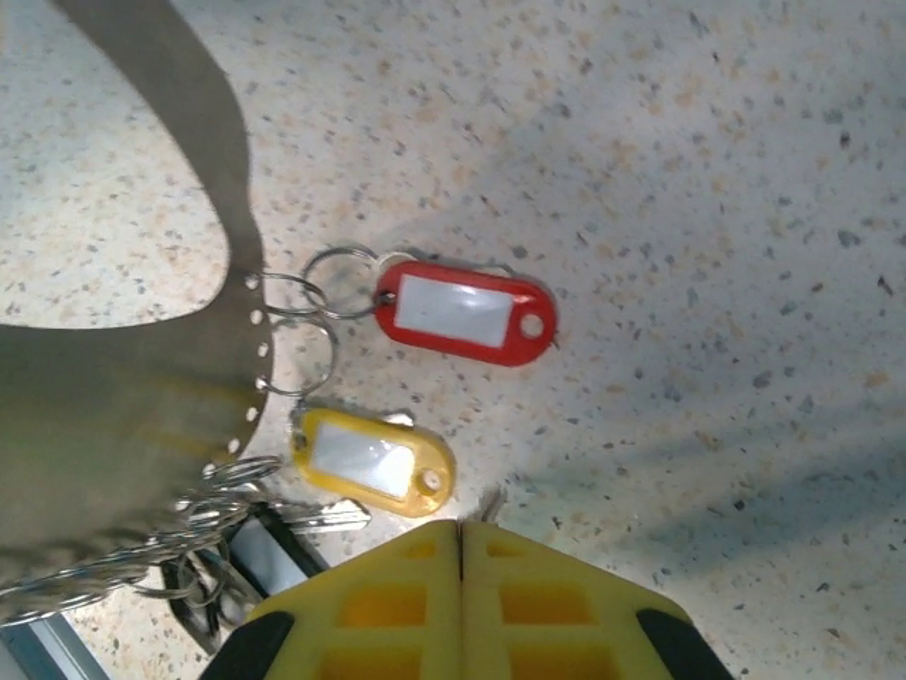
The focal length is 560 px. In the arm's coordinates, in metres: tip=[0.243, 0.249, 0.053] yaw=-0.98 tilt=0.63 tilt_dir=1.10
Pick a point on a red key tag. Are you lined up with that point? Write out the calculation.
Red key tag: at (463, 312)
Spot straight below the gripper: (525, 500)
Gap right in the picture ≈ -0.014 m
Gap up in the picture ≈ 0.047 m
Picture right, in the arm's axes = (cos(yaw), sin(yaw)) = (cos(-0.98), sin(-0.98)) = (0.557, -0.830)
Picture up, in the arm's axes = (-sin(yaw), cos(yaw)) = (0.830, 0.557)
Move = gap right · picture right + gap up · picture up = -0.014 · (0.557, -0.830) + 0.047 · (0.830, 0.557) = (0.031, 0.038) m
New position = tip + move = (0.243, 0.249) + (0.031, 0.038) = (0.274, 0.287) m
Length of the move = √(0.031² + 0.038²) = 0.049 m
Lined up (within 0.02 m)? 0.049 ≥ 0.02, so no
